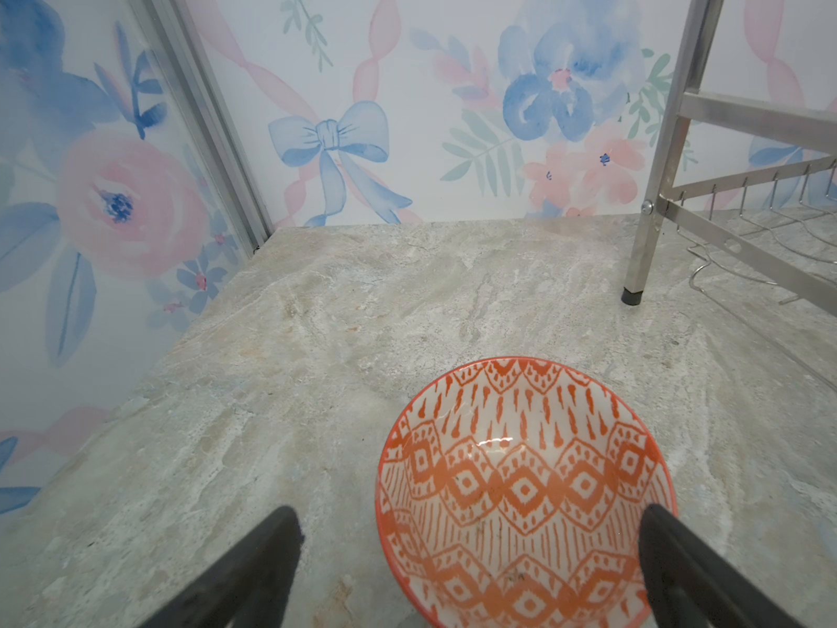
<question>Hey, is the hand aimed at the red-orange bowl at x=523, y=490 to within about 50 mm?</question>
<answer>No.</answer>
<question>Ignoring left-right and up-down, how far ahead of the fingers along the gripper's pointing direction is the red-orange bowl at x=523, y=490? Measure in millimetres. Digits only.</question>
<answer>63</answer>
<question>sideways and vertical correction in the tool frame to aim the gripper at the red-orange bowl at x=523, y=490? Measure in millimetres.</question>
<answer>right: 27 / down: 68</answer>
